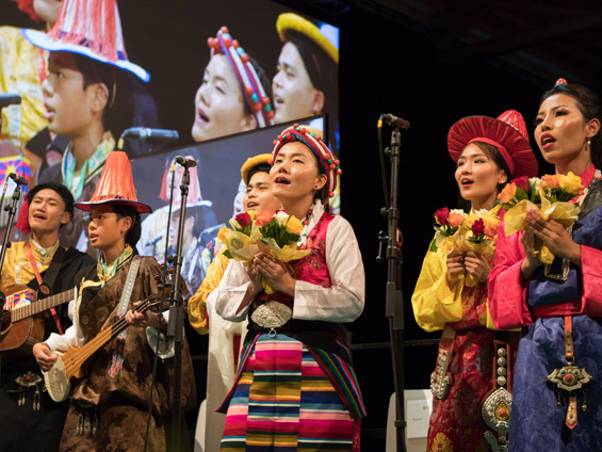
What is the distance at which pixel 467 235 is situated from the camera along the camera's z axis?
2.94m

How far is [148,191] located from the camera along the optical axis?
5.56 meters

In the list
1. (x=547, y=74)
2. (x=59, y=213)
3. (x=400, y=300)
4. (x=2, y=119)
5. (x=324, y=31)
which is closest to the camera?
(x=400, y=300)

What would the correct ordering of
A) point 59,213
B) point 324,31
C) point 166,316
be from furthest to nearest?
point 324,31 > point 59,213 > point 166,316

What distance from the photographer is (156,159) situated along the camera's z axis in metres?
5.58

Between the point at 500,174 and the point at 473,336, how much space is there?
0.72 m

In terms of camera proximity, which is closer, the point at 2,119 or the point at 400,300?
the point at 400,300

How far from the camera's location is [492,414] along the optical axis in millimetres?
2731

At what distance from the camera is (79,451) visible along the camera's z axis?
11.9 ft

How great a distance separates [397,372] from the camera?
244cm

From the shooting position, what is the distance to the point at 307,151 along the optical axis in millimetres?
3192

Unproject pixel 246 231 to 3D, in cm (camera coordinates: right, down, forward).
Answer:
(-20, 2, 288)

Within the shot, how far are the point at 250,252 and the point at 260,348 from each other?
347mm

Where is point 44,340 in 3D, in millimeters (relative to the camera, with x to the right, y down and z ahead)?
(-1439, 642, 4331)

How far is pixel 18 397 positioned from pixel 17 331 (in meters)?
0.37

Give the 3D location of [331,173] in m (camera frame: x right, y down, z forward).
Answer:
(0.13, -0.22, 3.24)

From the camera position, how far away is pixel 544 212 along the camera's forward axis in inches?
92.6

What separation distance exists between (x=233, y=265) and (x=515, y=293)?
45.8 inches

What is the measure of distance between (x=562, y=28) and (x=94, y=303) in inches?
229

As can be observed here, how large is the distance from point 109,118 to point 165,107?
1.58 ft

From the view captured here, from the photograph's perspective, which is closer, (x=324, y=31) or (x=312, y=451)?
(x=312, y=451)

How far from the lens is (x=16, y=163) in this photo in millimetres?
5866

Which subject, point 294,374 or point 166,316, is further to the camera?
point 166,316
